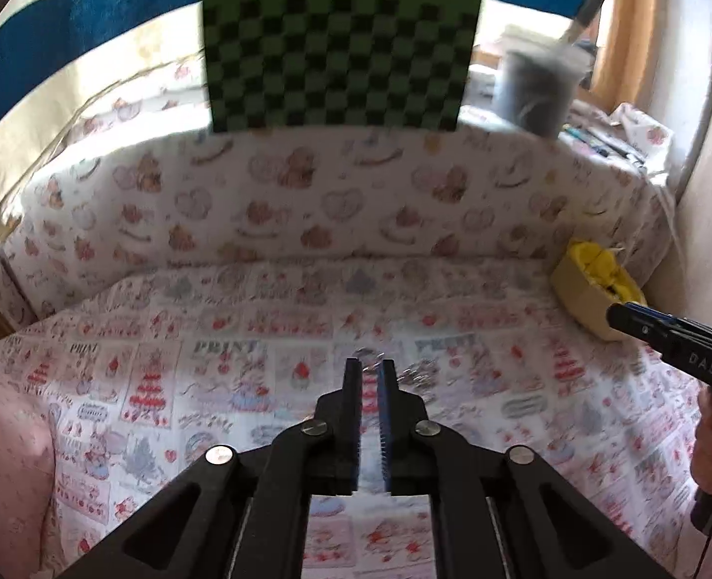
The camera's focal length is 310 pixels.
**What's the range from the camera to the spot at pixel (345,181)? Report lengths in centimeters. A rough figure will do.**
24 cm

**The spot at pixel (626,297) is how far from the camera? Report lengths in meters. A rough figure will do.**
0.25 m

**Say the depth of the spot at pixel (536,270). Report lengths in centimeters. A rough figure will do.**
31 cm

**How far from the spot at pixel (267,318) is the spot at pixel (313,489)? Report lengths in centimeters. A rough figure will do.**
18 cm

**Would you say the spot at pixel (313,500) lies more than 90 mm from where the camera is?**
yes

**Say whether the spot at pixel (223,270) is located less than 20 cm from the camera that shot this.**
no

